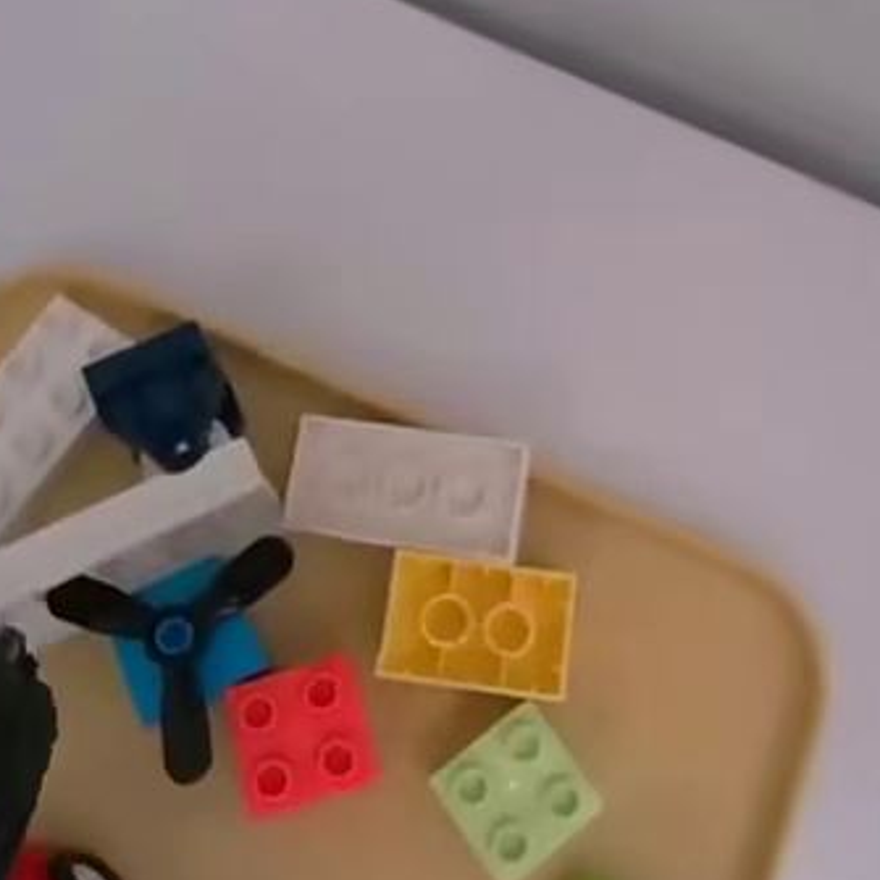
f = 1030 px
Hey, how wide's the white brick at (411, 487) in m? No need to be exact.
My estimate is 0.03 m.

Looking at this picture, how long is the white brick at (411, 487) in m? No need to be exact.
Roughly 0.06 m.

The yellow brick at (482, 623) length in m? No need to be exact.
Looks like 0.05 m.

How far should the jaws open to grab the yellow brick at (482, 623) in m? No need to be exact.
That'd be about 0.03 m.

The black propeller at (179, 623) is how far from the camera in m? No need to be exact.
Approximately 0.26 m.

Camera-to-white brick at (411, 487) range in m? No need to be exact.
Its depth is about 0.28 m.

